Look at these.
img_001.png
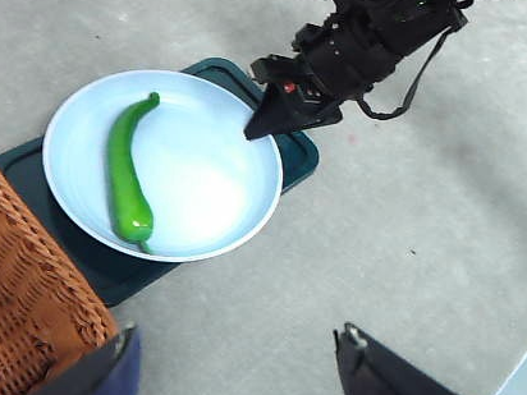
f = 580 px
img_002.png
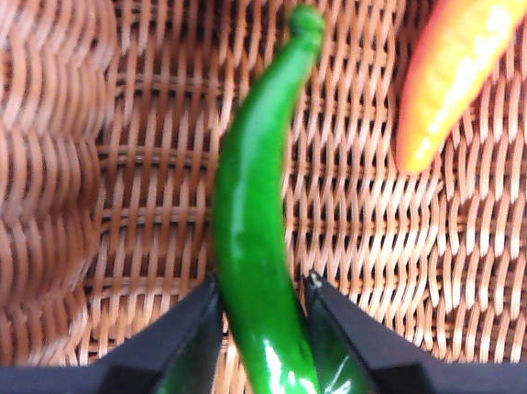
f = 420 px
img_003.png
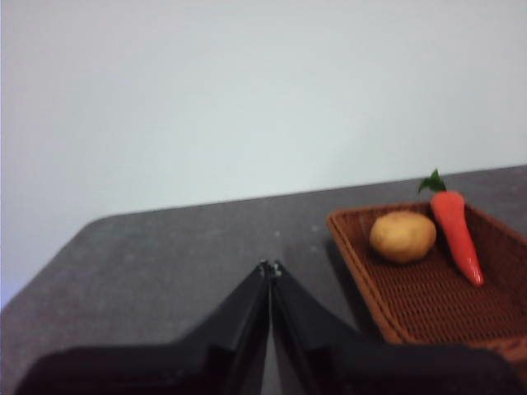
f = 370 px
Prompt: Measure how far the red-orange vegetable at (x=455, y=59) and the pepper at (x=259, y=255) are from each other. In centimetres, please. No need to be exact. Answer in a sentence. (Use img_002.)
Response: A string stretched from the red-orange vegetable at (x=455, y=59) to the pepper at (x=259, y=255) would measure 10 cm.

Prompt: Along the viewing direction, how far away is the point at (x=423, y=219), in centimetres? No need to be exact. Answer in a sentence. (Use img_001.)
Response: Along the camera's viewing axis, the point at (x=423, y=219) is 57 cm out.

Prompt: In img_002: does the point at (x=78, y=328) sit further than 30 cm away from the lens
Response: Nope

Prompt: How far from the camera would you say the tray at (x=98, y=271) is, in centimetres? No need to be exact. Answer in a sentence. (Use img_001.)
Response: The camera sees the tray at (x=98, y=271) at a depth of 45 cm.

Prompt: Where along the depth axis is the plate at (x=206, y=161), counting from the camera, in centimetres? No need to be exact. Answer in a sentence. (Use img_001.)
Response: Relative to the camera, the plate at (x=206, y=161) sits at a depth of 54 cm.

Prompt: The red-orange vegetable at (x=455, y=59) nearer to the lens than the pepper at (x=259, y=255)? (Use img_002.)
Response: Nope

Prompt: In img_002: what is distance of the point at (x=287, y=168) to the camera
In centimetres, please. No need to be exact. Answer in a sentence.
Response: Measured from the camera, the point at (x=287, y=168) is 15 cm away.

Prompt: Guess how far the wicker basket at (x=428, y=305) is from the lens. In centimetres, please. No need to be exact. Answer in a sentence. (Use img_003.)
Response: The camera sees the wicker basket at (x=428, y=305) at a depth of 39 cm.

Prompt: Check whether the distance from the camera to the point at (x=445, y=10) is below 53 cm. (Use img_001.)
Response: Yep

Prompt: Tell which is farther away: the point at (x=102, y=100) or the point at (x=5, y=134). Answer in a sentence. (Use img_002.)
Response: Comparing how far the point at (x=102, y=100) and the point at (x=5, y=134) are from the camera, the farther is the point at (x=102, y=100).

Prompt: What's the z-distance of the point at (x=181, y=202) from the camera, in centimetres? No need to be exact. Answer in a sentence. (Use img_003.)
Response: Seen from the camera, the point at (x=181, y=202) lies at a depth of 78 cm.

